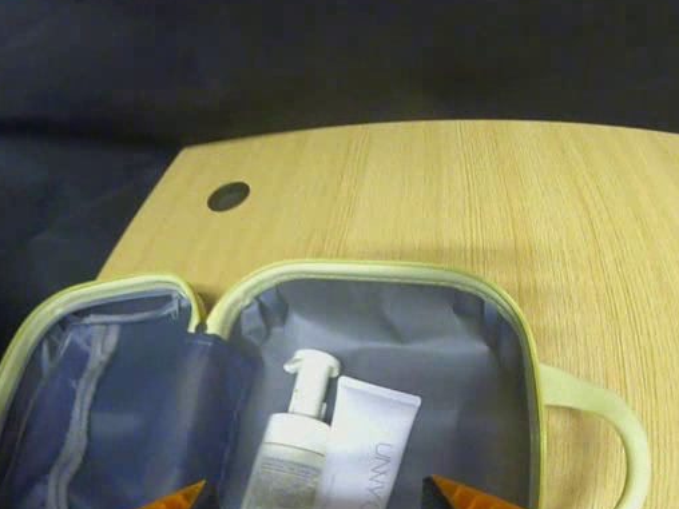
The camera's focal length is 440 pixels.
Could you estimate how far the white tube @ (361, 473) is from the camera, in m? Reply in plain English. 0.224 m or so.
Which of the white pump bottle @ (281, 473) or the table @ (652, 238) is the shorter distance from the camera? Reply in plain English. The white pump bottle is nearer the lens.
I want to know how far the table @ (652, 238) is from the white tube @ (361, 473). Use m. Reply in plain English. Roughly 0.361 m.
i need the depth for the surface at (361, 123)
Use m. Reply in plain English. Looks like 0.521 m.
